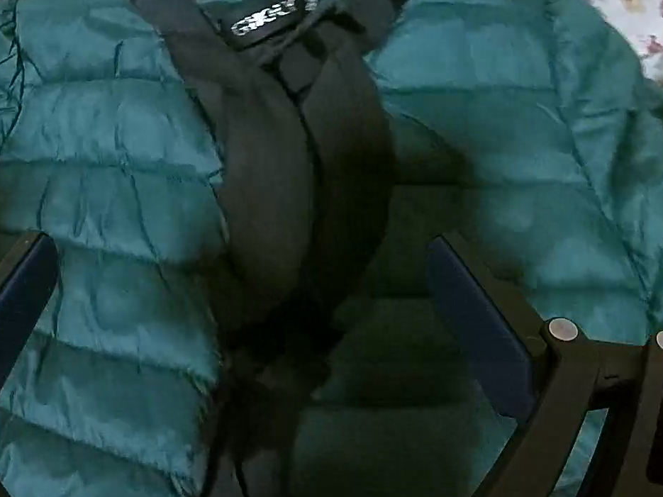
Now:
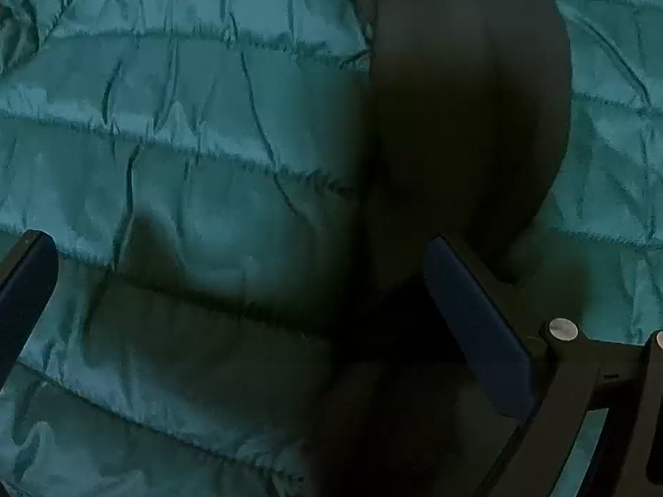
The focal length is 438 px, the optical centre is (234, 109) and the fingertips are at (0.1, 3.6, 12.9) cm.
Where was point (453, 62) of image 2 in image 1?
[280, 175]
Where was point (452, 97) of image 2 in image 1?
[279, 202]
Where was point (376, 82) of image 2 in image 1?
[226, 194]
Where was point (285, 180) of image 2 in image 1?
[164, 269]
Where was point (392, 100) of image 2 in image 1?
[237, 207]
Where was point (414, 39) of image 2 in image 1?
[252, 159]
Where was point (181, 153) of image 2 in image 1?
[93, 252]
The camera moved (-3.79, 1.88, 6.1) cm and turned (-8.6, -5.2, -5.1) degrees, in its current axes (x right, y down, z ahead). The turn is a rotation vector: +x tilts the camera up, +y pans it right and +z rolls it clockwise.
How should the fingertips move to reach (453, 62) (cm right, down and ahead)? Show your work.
In image 1: (280, 175)
Lens distortion: too large to triangulate
Estimated depth ≈ 13.7 cm
Right of the camera ≈ 7.5 cm
Down from the camera ≈ -1.6 cm
Offset = (right, down, depth) - fingertips = (7.5, -1.6, 13.7) - (0.1, 3.6, 12.9) = (7.4, -5.2, 0.8) cm
Between the fingers? no
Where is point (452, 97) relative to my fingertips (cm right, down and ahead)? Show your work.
In image 1: (279, 202)
Lens distortion: too large to triangulate
Estimated depth ≈ 13.4 cm
Right of the camera ≈ 7.3 cm
Down from the camera ≈ -0.4 cm
Offset = (right, down, depth) - fingertips = (7.3, -0.4, 13.4) - (0.1, 3.6, 12.9) = (7.2, -4.0, 0.5) cm
Between the fingers? no
